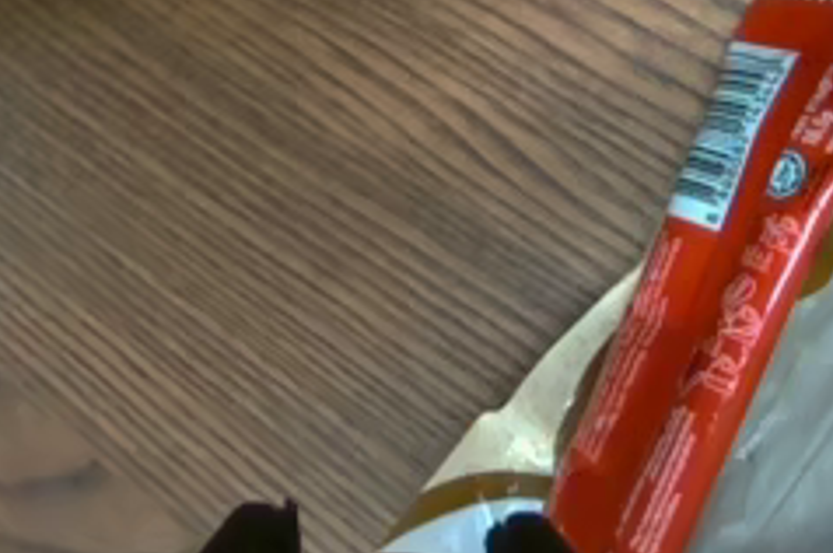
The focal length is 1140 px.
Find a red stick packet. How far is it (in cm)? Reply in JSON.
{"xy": [785, 131], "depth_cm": 18.1}
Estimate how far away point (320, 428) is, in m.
0.231
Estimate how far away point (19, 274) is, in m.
0.264
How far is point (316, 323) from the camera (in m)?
0.233
